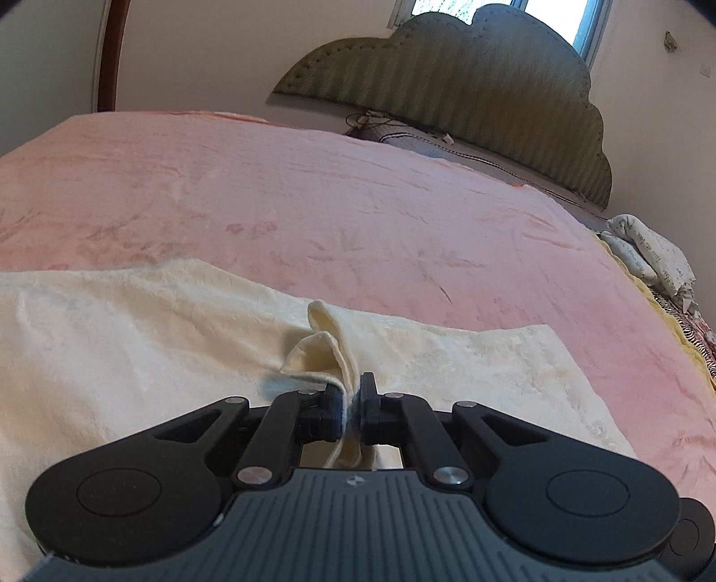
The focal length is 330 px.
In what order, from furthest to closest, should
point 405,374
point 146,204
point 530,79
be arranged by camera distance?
1. point 530,79
2. point 146,204
3. point 405,374

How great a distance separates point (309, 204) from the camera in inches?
13.19

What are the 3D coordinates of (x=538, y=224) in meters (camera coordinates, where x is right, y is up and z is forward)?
(0.343, 0.145, 0.557)

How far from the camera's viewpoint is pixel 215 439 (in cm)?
6.9

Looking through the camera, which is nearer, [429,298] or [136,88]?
[429,298]

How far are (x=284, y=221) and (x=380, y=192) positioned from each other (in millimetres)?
168

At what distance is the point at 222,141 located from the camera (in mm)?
410

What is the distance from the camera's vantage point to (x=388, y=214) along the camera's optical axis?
0.374 metres

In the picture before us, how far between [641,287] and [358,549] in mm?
912

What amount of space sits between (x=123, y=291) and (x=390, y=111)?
52.45 inches

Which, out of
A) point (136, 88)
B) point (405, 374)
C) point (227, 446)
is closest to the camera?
point (227, 446)

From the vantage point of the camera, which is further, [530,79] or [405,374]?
[530,79]

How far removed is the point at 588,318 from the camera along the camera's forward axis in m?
0.344

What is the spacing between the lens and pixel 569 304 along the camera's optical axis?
1.150 feet

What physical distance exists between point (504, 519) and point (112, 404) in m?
0.164

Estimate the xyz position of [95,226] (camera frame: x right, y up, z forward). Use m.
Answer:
(-0.214, 0.060, 0.206)

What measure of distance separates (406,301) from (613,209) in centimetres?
236.1

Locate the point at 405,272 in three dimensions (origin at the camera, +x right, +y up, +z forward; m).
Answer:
(0.042, 0.025, 0.293)

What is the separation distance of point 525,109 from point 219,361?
66.62 inches

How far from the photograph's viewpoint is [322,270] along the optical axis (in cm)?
25.8

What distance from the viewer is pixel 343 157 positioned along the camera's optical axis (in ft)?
1.606

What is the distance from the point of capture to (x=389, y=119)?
1150 millimetres

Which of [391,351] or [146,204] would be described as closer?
[391,351]
